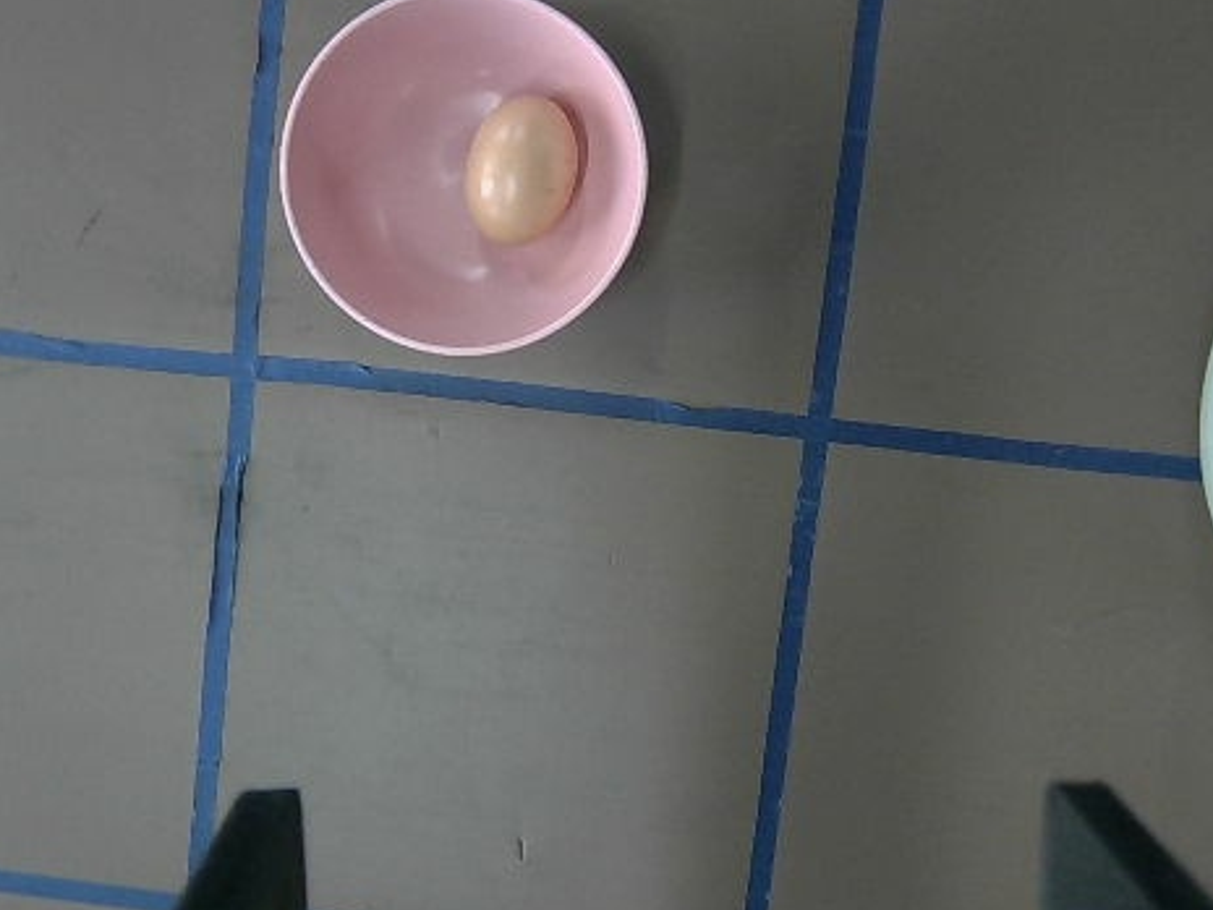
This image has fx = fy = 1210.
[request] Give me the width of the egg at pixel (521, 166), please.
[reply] 4.3 centimetres.
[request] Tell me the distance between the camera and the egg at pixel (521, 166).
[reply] 45.4 centimetres.
